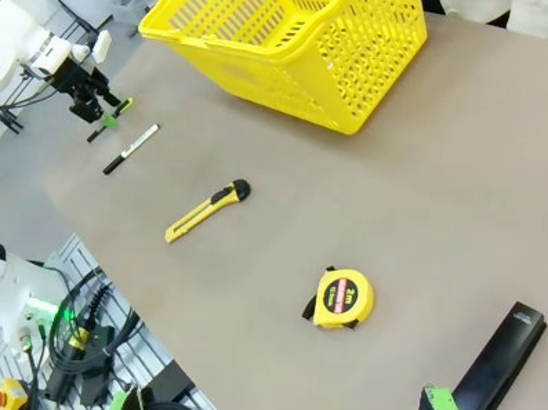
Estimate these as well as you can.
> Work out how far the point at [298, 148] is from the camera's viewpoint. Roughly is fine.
67 cm, roughly.
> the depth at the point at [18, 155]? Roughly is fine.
About 367 cm from the camera.
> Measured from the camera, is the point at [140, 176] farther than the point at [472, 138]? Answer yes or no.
Yes.
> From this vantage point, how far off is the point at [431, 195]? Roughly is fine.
53 cm or so.
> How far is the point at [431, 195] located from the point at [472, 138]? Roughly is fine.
Roughly 8 cm in a straight line.
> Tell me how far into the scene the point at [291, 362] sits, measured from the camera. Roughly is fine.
Around 51 cm.
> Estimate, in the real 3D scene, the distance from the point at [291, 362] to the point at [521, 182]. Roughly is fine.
About 31 cm, straight-line.
